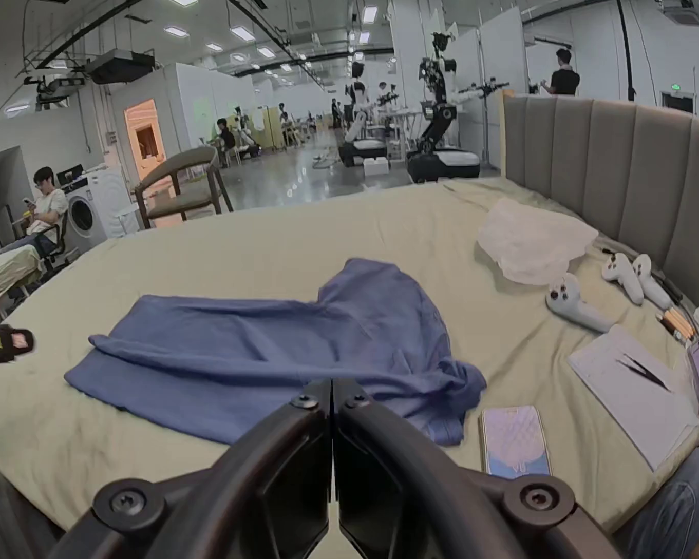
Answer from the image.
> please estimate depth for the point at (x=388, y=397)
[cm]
33.2 cm.
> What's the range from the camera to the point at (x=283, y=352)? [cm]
42.2 cm.
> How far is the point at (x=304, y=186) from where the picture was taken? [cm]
356.9 cm.
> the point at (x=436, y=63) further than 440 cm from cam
No.
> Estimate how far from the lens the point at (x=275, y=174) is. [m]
4.644 m.
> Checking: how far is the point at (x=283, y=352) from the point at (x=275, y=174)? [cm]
477.3 cm.
